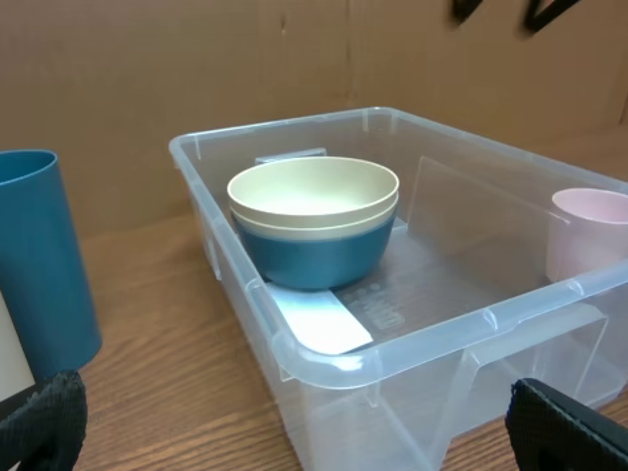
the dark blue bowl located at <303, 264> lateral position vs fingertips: 2 millimetres to the right
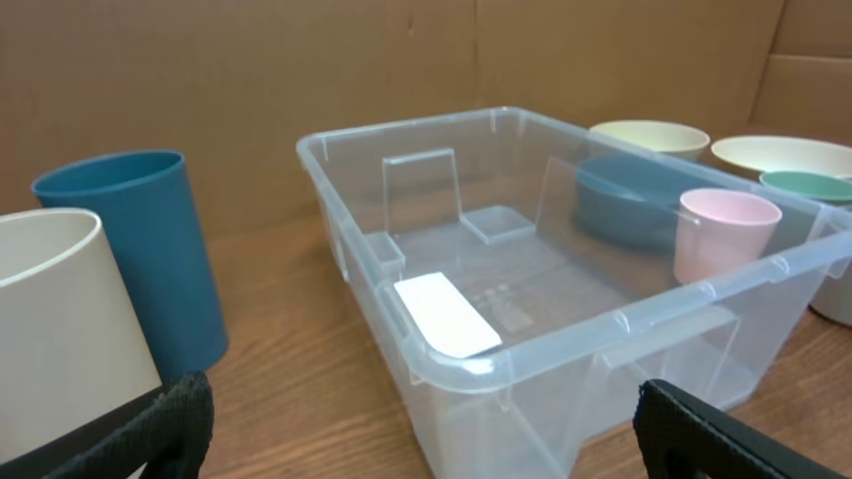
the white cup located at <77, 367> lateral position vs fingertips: 168 millimetres to the left
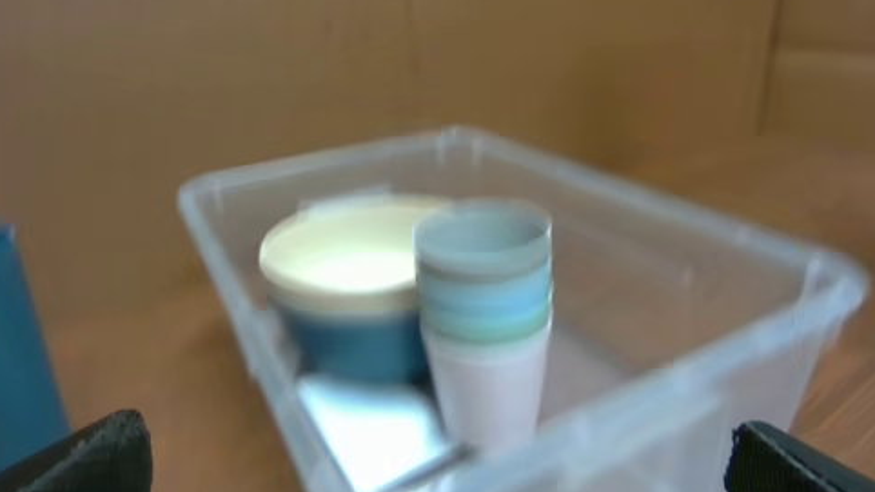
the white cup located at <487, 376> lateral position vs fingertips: 24 millimetres to the right
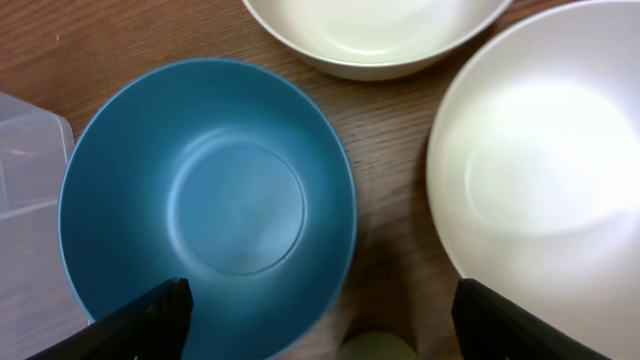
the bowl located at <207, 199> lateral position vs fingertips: 82 millimetres to the left
